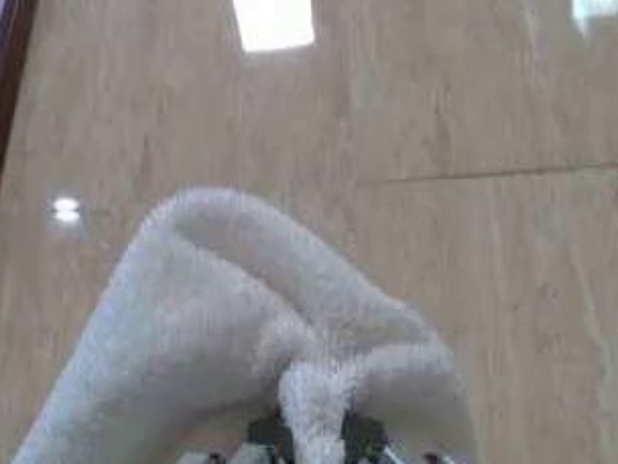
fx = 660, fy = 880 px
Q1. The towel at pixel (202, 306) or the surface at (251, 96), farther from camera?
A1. the surface at (251, 96)

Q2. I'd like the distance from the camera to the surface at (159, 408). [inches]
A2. approx. 8.6 in

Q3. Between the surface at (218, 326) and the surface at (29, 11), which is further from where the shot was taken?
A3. the surface at (29, 11)

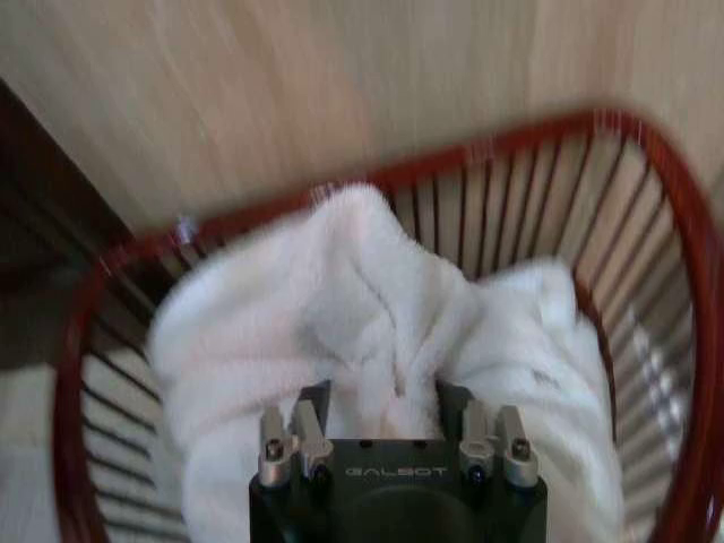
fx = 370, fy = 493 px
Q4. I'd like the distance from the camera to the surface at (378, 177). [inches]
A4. approx. 10.2 in

